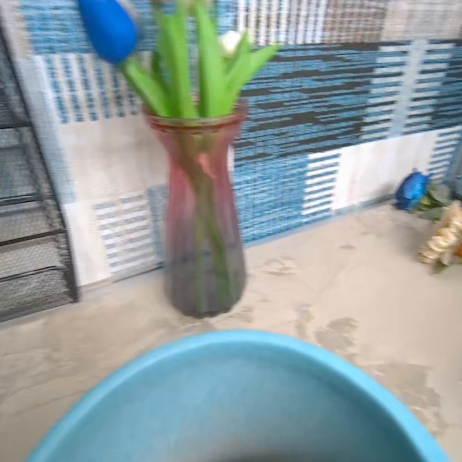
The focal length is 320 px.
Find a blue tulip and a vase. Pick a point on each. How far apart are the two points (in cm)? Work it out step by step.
Blue tulip: at (111, 27), depth ≈ 20.8 cm
Vase: at (204, 247), depth ≈ 34.9 cm
Gap across the image ≈ 13.2 cm
Depth gap = 34.9 − 20.8 = 14.1 cm
Distance = √(gap across the image² + depth gap²) = √(13.2² + 14.1²) = 19.3 cm
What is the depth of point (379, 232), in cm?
55.0
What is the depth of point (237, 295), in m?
0.403
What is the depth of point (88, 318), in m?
0.391
